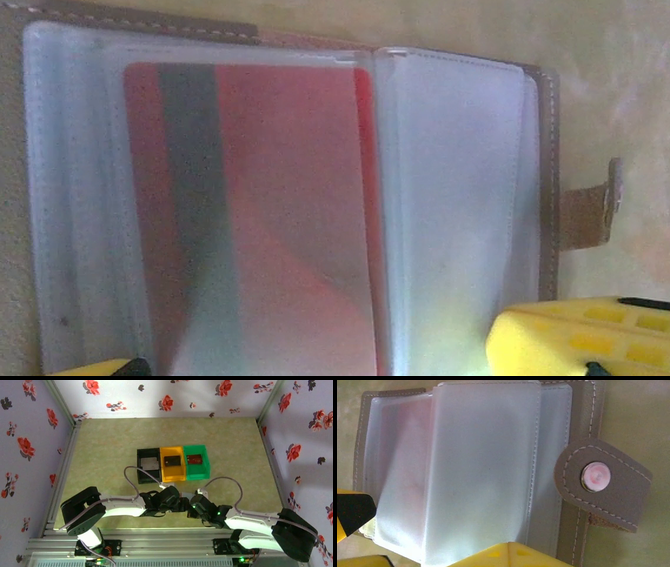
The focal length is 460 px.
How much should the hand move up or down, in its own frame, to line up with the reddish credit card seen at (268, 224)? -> Up: 20 mm.
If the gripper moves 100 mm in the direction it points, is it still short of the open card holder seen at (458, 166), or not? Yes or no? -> No.
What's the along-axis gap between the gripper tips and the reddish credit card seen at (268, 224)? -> About 20 mm.
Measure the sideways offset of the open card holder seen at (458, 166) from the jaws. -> Right: 25 mm.
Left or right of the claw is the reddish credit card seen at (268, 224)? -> Left.
